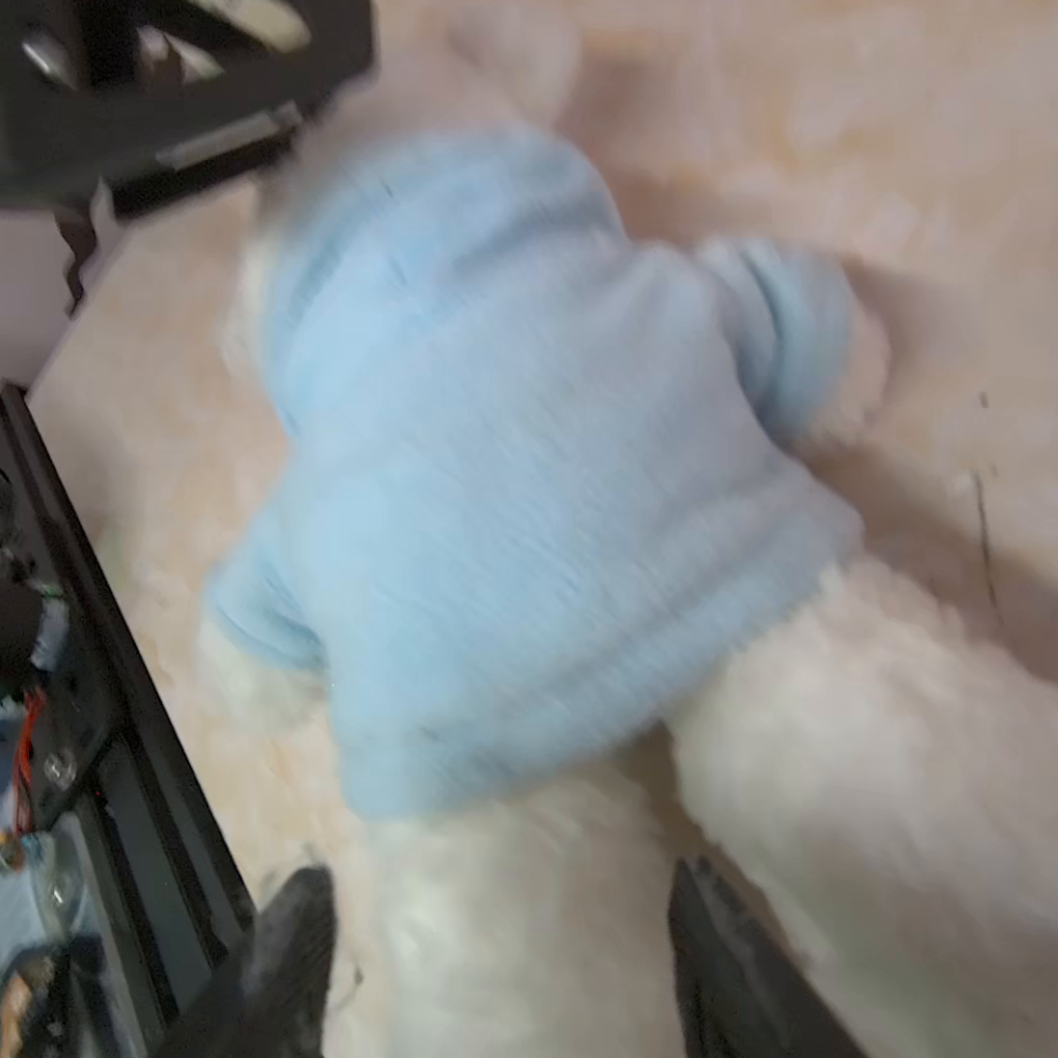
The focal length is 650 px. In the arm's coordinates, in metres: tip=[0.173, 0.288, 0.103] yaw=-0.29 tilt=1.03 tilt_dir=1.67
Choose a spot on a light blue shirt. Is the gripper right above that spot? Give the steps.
Light blue shirt: at (540, 523)
Going straight down, the gripper lands at: (585, 887)
Error right in the image ~ 0.008 m (measured parallel to the ground, though from here the point appears left of the landing spot)
Error up in the image ~ 0.057 m
Image right, in the arm's axes = (cos(yaw), sin(yaw)) = (cos(-0.29), sin(-0.29)) = (0.958, -0.286)
Image up, in the arm's axes = (-sin(yaw), cos(yaw)) = (0.286, 0.958)
Move = error right * image right + error up * image up = 0.008 * (0.958, -0.286) + 0.057 * (0.286, 0.958) = (0.024, 0.052) m
New position = tip + move = (0.173, 0.288) + (0.024, 0.052) = (0.197, 0.340) m
Distance to move = sqrt(0.024**2 + 0.052**2) = 0.057 m
Lined up (within 0.02 m)? 0.057 >= 0.02, so no
